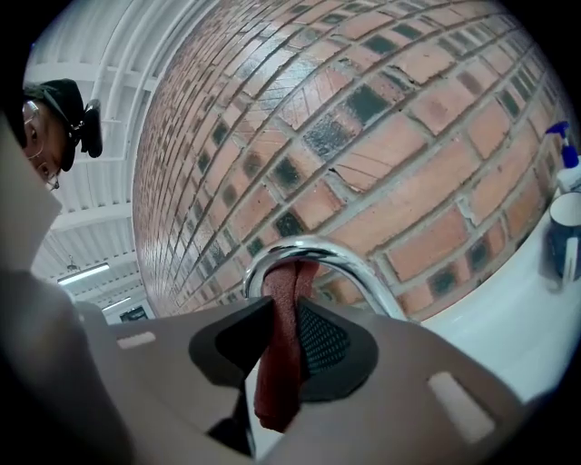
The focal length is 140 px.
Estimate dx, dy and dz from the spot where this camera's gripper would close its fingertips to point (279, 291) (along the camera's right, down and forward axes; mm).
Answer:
(-2, -2, 1)

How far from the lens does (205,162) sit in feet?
0.872

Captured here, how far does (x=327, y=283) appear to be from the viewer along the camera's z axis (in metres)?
0.195

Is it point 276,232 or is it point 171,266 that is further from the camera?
point 171,266

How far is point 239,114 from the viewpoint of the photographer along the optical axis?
20.4 centimetres

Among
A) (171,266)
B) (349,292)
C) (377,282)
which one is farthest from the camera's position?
(171,266)

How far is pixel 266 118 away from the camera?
18.4 centimetres

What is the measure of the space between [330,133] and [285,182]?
0.091 meters

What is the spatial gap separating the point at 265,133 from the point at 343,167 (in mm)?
134

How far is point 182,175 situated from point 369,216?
1.553 ft

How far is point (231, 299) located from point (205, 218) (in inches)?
8.49

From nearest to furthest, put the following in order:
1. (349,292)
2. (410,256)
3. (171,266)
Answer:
1. (410,256)
2. (349,292)
3. (171,266)

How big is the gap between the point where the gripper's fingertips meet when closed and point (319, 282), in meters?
0.112

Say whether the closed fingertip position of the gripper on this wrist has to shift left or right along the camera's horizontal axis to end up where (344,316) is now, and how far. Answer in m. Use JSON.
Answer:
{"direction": "right", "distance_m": 0.039}

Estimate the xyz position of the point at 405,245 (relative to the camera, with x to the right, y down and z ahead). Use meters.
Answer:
(0.142, 0.019, 0.139)

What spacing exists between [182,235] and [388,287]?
549 millimetres

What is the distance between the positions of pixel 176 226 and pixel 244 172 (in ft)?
1.230

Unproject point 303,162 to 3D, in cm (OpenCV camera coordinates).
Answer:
(1.9, -9.3, 17.5)

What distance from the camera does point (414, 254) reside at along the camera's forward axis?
0.135 m

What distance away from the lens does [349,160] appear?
0.150 metres

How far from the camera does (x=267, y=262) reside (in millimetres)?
122

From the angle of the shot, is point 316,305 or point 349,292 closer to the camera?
point 316,305

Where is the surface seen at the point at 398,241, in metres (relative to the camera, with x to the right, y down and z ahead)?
(0.134, 0.014, 0.142)

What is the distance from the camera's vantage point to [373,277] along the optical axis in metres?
0.108

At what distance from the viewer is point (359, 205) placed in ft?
0.512

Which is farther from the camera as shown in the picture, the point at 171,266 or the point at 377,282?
the point at 171,266

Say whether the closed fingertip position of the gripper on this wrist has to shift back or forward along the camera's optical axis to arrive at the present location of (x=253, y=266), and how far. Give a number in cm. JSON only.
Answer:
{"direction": "forward", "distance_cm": 2.2}
